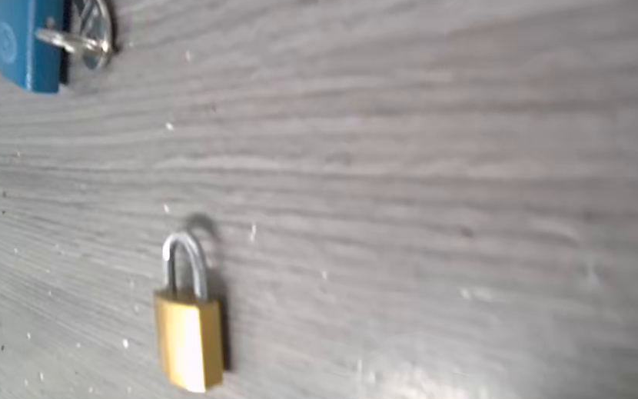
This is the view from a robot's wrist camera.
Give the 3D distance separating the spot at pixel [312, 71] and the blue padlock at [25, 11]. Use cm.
9.7 cm
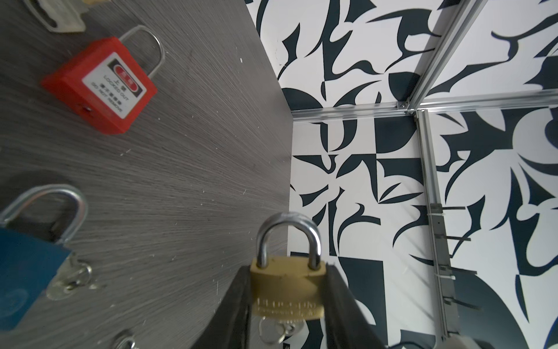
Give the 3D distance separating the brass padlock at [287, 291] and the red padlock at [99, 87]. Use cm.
15.2 cm
